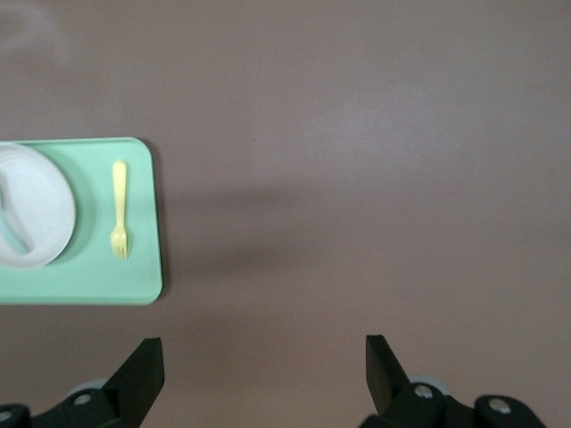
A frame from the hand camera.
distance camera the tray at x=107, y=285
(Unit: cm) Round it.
57 centimetres.

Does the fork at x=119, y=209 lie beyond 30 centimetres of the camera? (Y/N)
Y.

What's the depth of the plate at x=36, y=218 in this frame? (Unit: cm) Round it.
55 centimetres.

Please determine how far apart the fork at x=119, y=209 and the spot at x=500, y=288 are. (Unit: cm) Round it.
60 centimetres.

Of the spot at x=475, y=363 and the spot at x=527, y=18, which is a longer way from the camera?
The spot at x=475, y=363.

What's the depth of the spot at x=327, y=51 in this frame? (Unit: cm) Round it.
49 centimetres.

